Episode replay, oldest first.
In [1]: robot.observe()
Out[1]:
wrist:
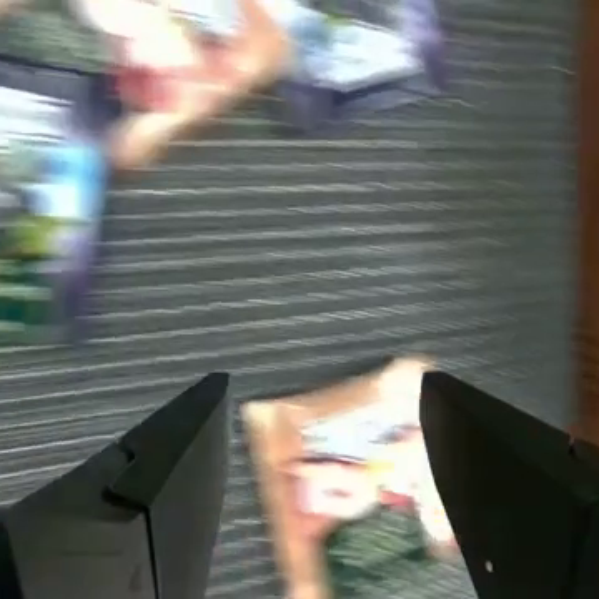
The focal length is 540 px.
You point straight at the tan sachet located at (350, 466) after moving 12mm right and 63mm down.
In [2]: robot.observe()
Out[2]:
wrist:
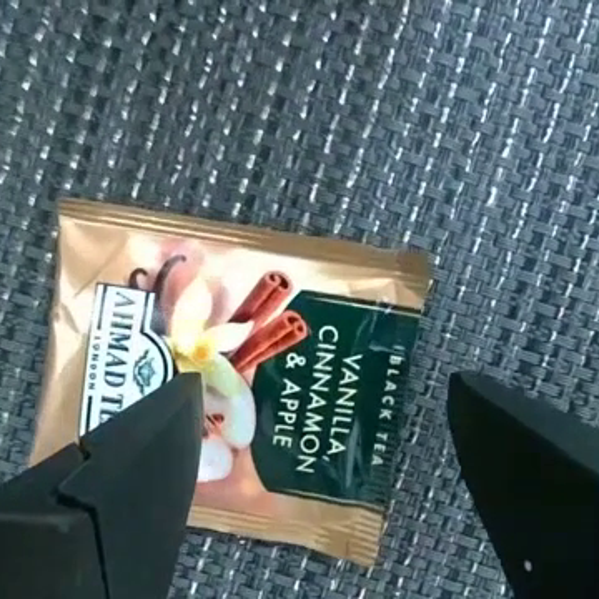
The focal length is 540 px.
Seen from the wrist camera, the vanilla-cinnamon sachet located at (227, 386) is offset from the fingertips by 22mm left.
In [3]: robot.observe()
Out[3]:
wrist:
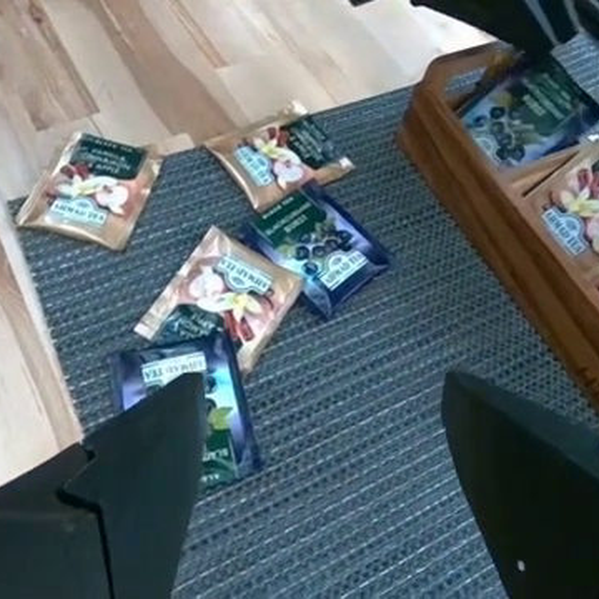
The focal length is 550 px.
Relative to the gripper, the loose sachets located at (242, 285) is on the left.
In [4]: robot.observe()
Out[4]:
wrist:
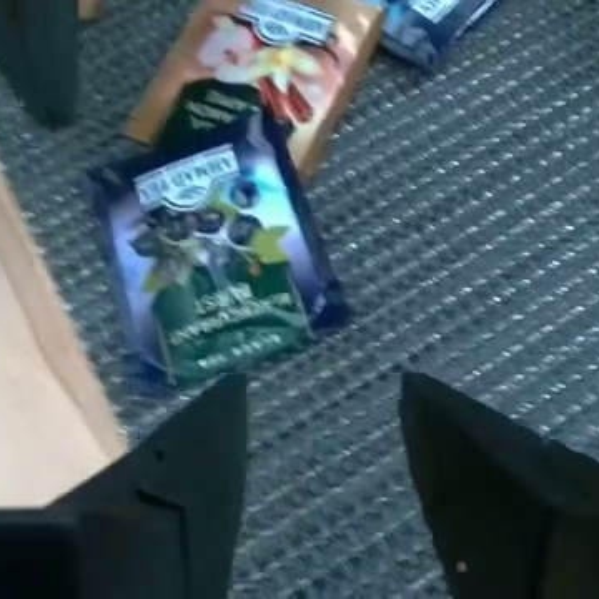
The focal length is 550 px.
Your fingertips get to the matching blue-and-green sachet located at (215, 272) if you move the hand 30mm left, 6mm up and 60mm forward.
